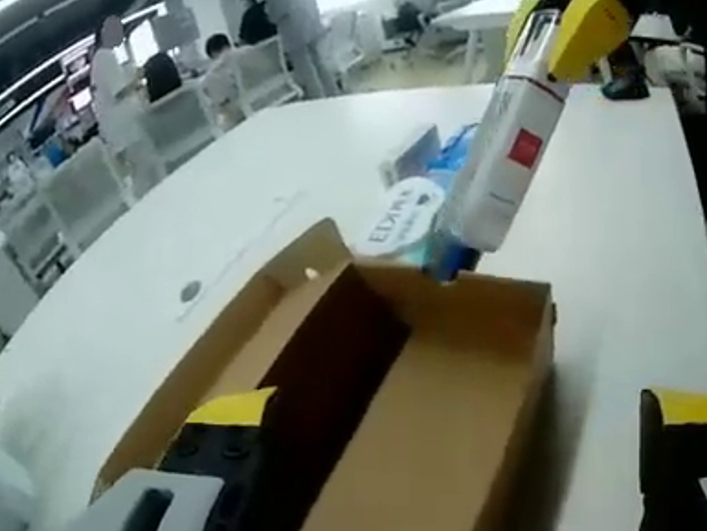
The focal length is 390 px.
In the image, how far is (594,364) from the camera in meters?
0.250

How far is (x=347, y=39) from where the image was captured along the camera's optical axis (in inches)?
130.83

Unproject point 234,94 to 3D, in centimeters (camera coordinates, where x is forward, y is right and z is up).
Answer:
(255.9, -93.0, 118.6)

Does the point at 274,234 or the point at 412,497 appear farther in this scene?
the point at 274,234

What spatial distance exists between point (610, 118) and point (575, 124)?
67 millimetres

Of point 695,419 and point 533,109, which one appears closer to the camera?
point 695,419

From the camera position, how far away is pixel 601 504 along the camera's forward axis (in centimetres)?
17.6

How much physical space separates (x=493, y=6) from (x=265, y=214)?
2198mm

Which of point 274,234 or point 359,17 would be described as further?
point 359,17

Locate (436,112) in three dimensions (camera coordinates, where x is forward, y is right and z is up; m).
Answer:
(0.705, 0.153, 0.297)

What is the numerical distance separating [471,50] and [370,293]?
2350 millimetres

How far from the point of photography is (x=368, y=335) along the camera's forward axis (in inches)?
12.49

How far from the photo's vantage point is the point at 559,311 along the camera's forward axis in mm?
298

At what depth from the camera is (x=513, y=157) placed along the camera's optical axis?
0.510 ft

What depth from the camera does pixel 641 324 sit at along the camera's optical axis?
25.1 centimetres

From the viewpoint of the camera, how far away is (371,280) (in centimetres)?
30.3

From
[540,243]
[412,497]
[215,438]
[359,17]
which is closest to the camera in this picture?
[215,438]

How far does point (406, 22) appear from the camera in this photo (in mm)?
4069

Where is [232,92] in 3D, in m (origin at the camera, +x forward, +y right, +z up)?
(2.546, -0.943, 1.195)

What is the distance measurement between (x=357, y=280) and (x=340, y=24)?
3727mm

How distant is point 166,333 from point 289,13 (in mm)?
2865

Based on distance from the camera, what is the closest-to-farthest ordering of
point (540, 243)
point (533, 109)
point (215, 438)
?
point (215, 438) → point (533, 109) → point (540, 243)

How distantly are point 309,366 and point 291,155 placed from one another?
587 millimetres
